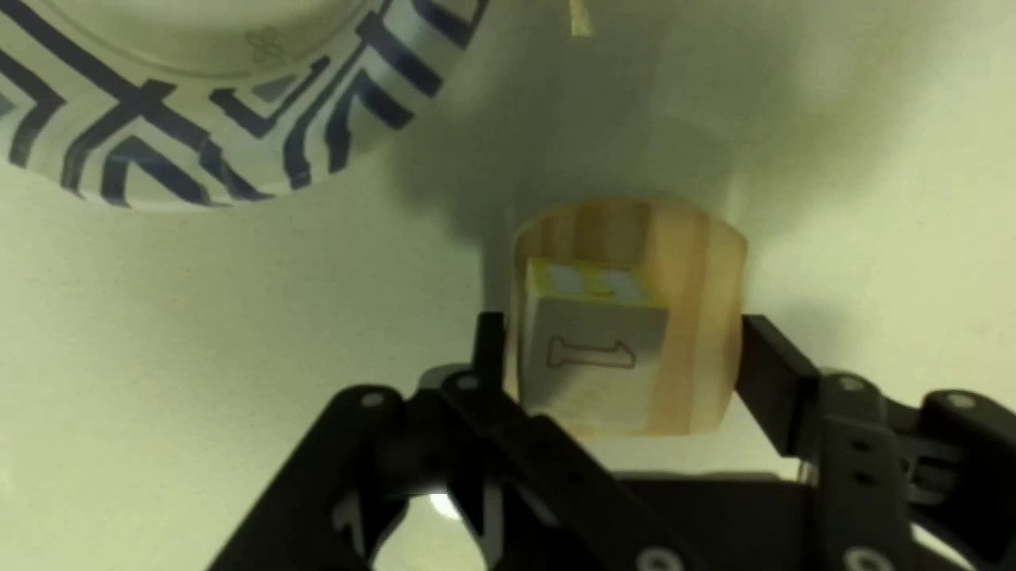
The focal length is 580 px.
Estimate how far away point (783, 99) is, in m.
0.161
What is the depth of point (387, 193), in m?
0.165
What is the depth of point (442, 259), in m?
0.173
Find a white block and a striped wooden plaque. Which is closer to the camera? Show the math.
White block: at (591, 358), depth ≈ 13.1 cm
Striped wooden plaque: at (698, 317), depth ≈ 15.7 cm
Comparison: 13.1 < 15.7
Closer: white block
